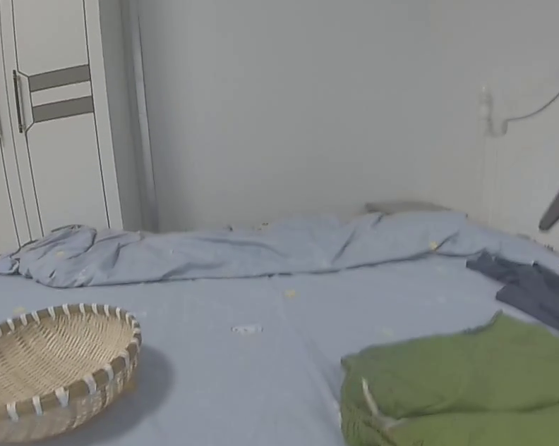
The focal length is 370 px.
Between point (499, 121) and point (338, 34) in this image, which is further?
point (338, 34)

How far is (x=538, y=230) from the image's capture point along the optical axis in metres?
1.276

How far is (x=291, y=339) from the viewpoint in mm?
570

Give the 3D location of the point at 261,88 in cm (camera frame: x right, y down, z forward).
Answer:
(-7.6, -69.1, 187.8)

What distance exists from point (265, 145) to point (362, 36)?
2.608ft

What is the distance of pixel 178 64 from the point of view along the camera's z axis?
1761mm

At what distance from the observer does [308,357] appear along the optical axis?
51.6cm

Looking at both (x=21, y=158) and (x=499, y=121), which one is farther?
(x=499, y=121)

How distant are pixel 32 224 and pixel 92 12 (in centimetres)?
84.7

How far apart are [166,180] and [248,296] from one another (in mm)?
1267

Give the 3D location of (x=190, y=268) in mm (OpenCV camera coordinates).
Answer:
(-215, 107, 876)

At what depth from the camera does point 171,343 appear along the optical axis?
0.545 metres

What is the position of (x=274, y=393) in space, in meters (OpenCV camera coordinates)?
(-0.001, 0.211, 0.427)

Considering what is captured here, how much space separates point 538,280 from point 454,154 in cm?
113.9

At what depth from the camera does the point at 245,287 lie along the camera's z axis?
801mm

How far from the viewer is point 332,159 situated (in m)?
2.024

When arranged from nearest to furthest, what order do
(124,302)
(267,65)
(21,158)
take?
1. (124,302)
2. (21,158)
3. (267,65)

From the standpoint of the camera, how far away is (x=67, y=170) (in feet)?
4.113

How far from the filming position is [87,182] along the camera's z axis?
1.281m

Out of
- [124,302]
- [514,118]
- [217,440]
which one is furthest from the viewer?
[514,118]

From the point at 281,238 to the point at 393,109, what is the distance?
4.554ft

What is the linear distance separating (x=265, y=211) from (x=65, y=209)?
1.025 metres

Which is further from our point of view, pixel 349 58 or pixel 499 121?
pixel 349 58
